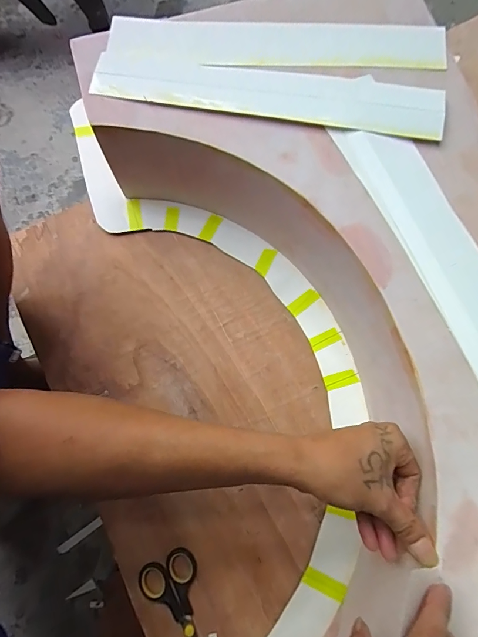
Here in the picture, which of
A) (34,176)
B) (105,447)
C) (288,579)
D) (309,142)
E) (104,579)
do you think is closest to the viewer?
(105,447)

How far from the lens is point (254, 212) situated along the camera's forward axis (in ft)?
1.48

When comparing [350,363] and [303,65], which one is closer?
[303,65]

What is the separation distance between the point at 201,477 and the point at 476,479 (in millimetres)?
224

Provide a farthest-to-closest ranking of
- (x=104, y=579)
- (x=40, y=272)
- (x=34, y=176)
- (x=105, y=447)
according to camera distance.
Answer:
1. (x=34, y=176)
2. (x=104, y=579)
3. (x=40, y=272)
4. (x=105, y=447)

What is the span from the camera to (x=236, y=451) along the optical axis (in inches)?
10.86

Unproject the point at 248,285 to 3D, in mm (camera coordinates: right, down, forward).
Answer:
(12, -44, 478)

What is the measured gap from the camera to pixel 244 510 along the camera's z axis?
0.42 m

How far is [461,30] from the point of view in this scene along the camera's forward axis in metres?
0.55

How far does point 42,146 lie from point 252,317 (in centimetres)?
69.7

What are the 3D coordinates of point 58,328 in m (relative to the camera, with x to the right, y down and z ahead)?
(-0.234, 0.013, 0.470)

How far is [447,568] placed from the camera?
0.28m

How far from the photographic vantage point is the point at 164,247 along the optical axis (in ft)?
1.62

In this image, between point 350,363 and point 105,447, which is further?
point 350,363

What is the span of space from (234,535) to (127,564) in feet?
0.40

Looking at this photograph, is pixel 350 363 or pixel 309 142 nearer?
pixel 309 142

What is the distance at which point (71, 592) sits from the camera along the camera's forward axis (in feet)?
2.01

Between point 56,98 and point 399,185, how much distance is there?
0.87m

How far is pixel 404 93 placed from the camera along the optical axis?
36.2 cm

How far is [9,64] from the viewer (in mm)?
890

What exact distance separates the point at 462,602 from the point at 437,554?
3.3cm

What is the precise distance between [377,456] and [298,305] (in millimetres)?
224

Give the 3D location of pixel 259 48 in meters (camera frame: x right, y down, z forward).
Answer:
(0.022, -0.279, 0.375)
